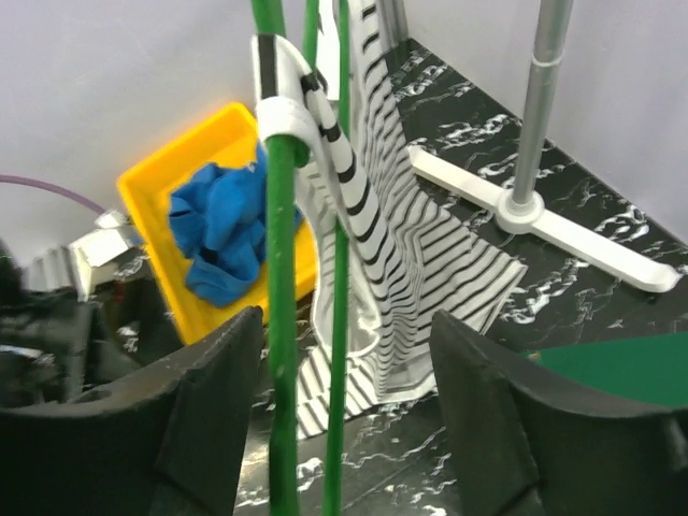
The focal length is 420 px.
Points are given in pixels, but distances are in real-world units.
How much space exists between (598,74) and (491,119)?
0.627 feet

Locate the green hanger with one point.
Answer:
(282,324)

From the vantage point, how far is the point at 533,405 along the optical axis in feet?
0.22

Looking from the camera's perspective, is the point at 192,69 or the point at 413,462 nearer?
the point at 413,462

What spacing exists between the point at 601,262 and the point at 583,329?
3.24 inches

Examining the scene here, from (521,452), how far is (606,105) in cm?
53.3

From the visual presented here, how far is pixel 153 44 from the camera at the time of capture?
0.59 meters

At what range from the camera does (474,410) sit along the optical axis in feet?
0.32

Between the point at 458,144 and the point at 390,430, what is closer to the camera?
the point at 390,430

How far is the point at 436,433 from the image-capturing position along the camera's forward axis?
0.47 meters

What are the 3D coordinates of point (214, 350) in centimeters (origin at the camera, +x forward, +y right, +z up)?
(10.1, -3.2, -2.1)

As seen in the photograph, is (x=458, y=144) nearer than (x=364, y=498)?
No

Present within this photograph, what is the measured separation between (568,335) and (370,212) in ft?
1.31

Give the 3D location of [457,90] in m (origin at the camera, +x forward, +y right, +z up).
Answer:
(0.689, 0.179, 0.282)

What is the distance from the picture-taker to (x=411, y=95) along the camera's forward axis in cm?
70.9

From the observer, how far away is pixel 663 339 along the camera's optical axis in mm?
417

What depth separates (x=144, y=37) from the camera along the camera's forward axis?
0.58 meters

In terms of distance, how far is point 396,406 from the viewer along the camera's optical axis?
0.49 meters
